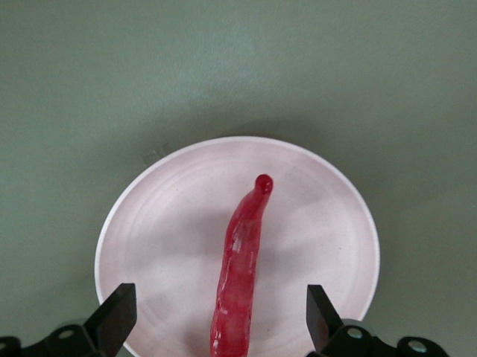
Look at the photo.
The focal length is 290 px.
(1) Is the pink plate seen at column 161, row 242 right of the claw? Yes or no?
Solution: No.
(2) To be placed on the pink plate seen at column 161, row 242, does the thin red chili pepper have to go down or up in the frame?
Solution: up
(3) Quick check: if the gripper pushes 0.027 meters straight ahead, do the fingertips go beyond the pink plate seen at column 161, row 242? Yes or no?
Solution: No.
